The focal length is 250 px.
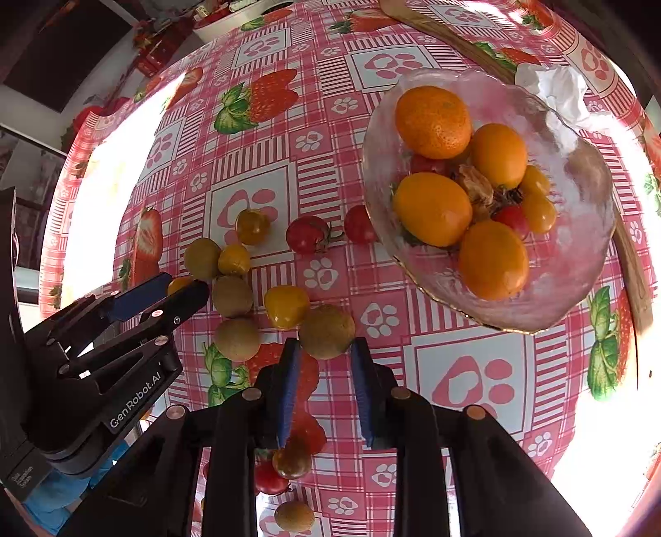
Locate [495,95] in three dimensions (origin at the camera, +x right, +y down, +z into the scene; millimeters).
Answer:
(90, -98, 83)

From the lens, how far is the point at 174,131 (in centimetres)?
20.7

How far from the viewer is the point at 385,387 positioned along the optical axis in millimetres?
81

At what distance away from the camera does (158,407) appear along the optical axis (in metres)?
0.165

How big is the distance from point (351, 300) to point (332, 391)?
5.1 centimetres

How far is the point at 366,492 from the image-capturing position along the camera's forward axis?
0.113m

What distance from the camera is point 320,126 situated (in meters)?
0.154

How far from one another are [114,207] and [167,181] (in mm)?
120

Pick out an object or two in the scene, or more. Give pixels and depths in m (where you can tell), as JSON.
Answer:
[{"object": "brown-green round fruit", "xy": [326, 331], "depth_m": 0.113}, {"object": "glass bowl", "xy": [578, 256]}, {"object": "wooden board", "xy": [454, 37]}]

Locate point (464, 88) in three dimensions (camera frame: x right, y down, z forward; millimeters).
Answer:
(68, -95, 83)

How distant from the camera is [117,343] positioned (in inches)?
3.42

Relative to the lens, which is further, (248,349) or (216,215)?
(216,215)

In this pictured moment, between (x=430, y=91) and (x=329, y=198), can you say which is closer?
(x=430, y=91)

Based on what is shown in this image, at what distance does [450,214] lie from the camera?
0.094m

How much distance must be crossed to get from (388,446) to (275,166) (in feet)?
0.553

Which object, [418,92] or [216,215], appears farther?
[216,215]

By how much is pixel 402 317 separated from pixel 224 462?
0.104m

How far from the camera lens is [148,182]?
204 millimetres
